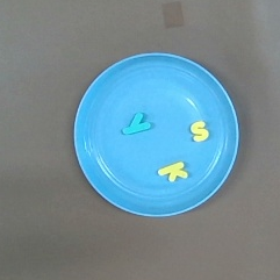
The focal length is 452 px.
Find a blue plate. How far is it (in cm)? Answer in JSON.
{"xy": [115, 178], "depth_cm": 56.5}
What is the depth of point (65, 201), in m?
0.578
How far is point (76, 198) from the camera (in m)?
0.577
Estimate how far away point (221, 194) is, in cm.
57.2
